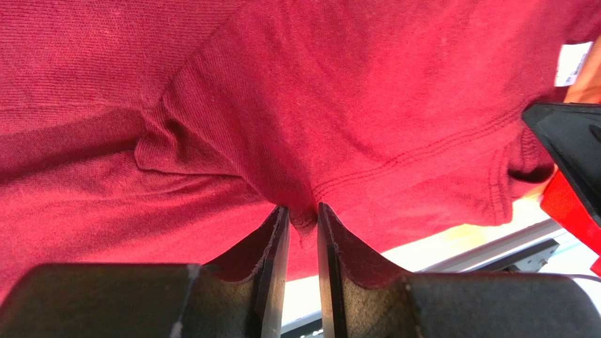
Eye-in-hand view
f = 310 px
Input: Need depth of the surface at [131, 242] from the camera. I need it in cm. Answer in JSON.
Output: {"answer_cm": 14.3}
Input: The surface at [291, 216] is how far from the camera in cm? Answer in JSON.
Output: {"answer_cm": 15.5}
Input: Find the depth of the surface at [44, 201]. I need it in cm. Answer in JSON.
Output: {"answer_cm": 11.4}
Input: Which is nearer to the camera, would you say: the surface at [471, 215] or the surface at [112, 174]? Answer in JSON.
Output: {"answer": "surface at [112, 174]"}
